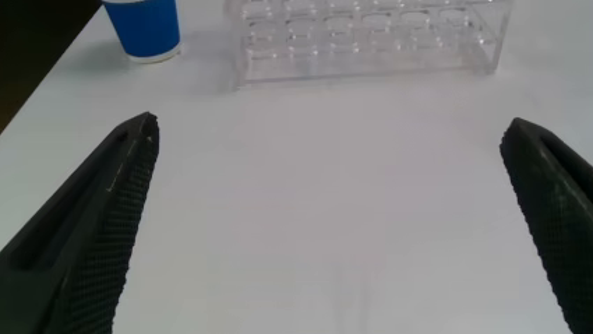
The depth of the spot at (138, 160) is 10.4 centimeters.
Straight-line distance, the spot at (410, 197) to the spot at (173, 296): 16.1 centimeters.
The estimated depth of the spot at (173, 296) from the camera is 25.7 centimeters.
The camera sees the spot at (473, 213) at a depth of 28.9 centimeters.
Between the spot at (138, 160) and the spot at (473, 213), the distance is 24.0 centimeters.
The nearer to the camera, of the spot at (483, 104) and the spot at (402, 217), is the spot at (402, 217).
